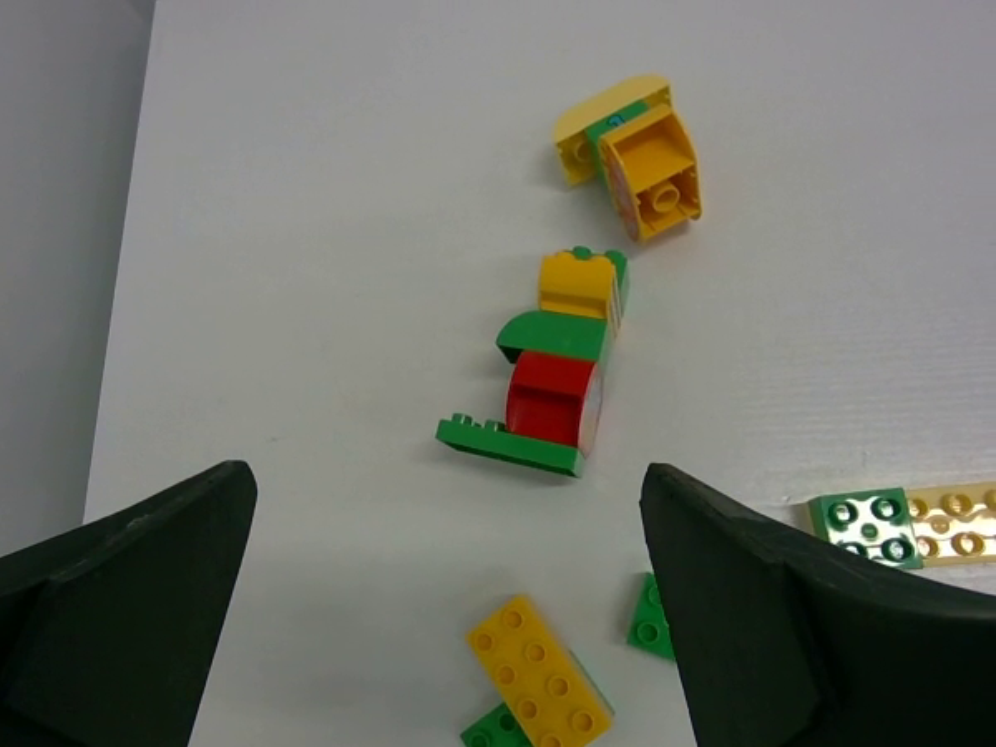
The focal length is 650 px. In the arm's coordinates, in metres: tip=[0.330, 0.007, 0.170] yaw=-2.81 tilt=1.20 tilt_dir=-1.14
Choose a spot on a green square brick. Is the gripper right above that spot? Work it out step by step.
Green square brick: at (869, 523)
Where the gripper would land: (555, 542)
Offset right in the image: about 0.128 m
Offset up in the image: about 0.000 m
Image right, in the arm's axes = (cos(yaw), sin(yaw)) = (cos(-2.81), sin(-2.81)) = (-0.946, -0.326)
Image up, in the arm's axes = (-sin(yaw), cos(yaw)) = (0.326, -0.946)
Move = offset right * image right + offset up * image up = 0.128 * (-0.946, -0.326) + 0.000 * (0.326, -0.946) = (-0.121, -0.042) m
New position = tip + move = (0.330, 0.007) + (-0.121, -0.042) = (0.209, -0.035) m
Distance to move = sqrt((-0.121)^2 + (-0.042)^2) = 0.128 m
Lined up (within 0.02 m)? 0.128 >= 0.02, so no
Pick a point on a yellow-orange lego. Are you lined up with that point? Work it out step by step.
Yellow-orange lego: at (558, 709)
Where the gripper would land: (555, 542)
Offset right in the image: about 0.002 m
Offset up in the image: about -0.071 m
Image right, in the arm's axes = (cos(yaw), sin(yaw)) = (cos(-2.81), sin(-2.81)) = (-0.946, -0.326)
Image up, in the arm's axes = (-sin(yaw), cos(yaw)) = (0.326, -0.946)
Move = offset right * image right + offset up * image up = 0.002 * (-0.946, -0.326) + (-0.071) * (0.326, -0.946) = (-0.025, 0.067) m
New position = tip + move = (0.330, 0.007) + (-0.025, 0.067) = (0.305, 0.074) m
Distance to move = sqrt((-0.025)^2 + 0.067^2) = 0.072 m
Lined up (within 0.02 m)? 0.072 >= 0.02, so no
